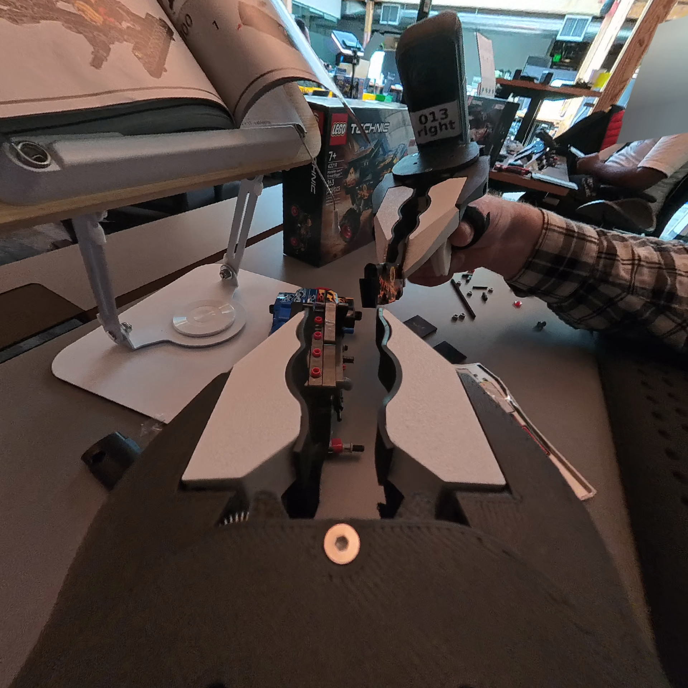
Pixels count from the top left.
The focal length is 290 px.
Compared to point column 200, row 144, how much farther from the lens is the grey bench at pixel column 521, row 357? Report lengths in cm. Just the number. 16.3
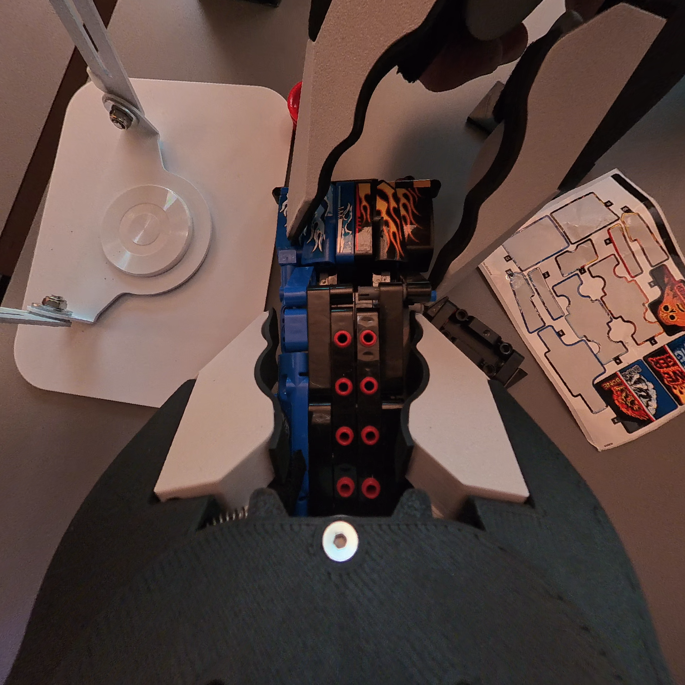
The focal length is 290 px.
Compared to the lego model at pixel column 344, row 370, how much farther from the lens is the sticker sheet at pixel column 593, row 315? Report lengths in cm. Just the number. 7.9
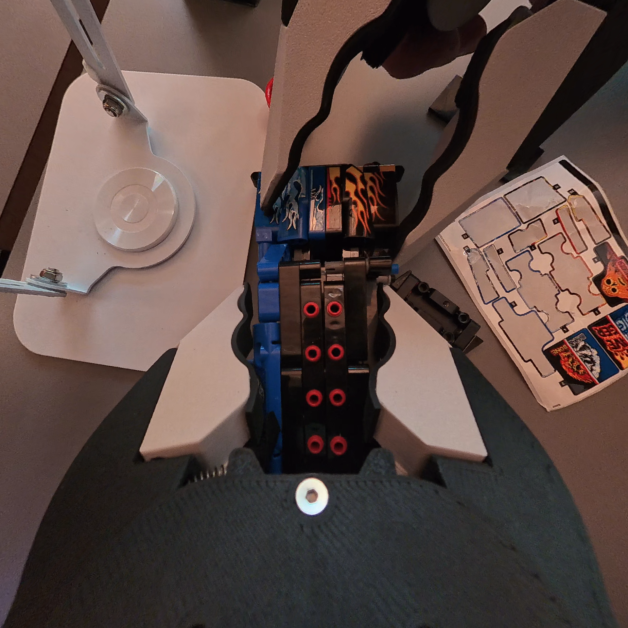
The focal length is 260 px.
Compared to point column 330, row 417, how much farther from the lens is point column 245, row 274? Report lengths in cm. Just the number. 9.8
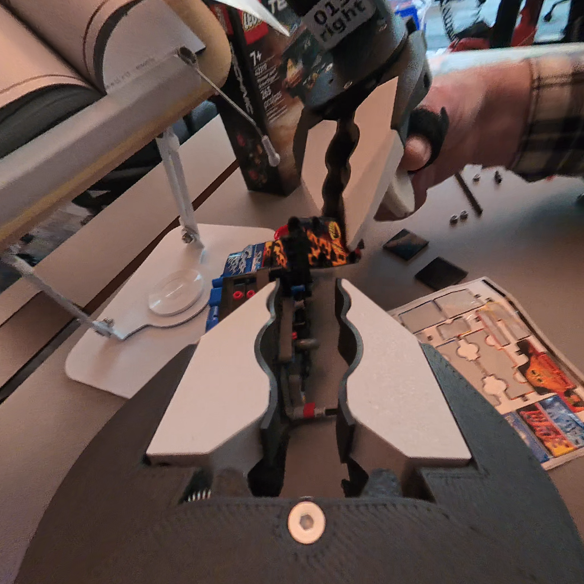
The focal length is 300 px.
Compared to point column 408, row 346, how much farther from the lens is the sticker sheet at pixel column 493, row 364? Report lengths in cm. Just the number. 12.1
